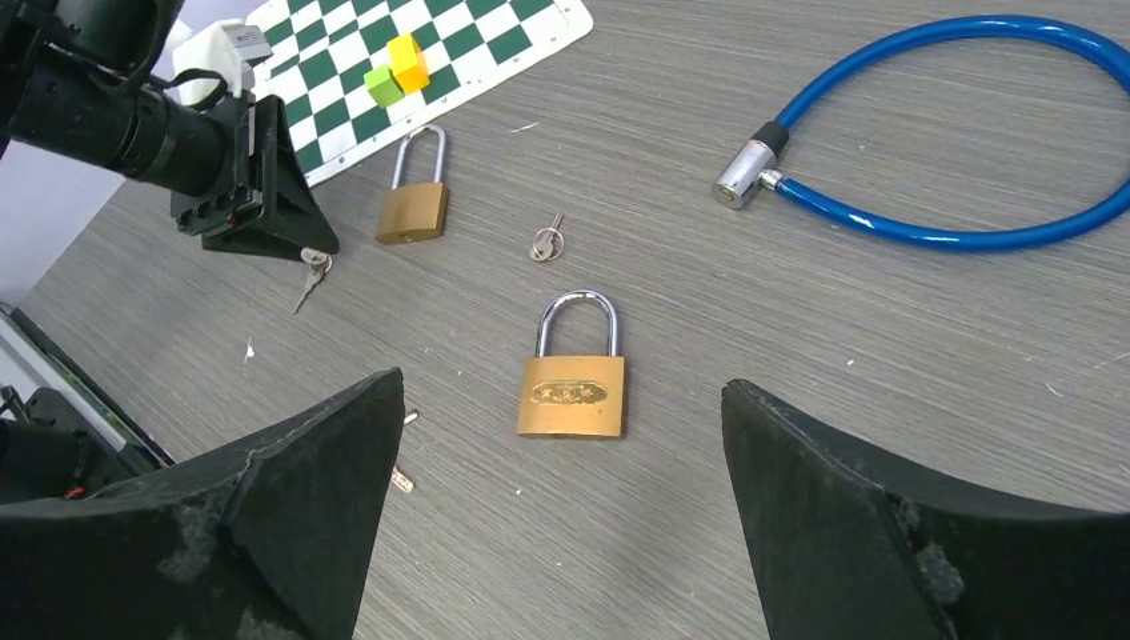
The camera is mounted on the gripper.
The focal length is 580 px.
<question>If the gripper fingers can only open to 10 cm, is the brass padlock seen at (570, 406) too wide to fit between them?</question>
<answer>no</answer>
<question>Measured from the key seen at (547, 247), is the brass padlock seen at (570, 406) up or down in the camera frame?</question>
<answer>down</answer>
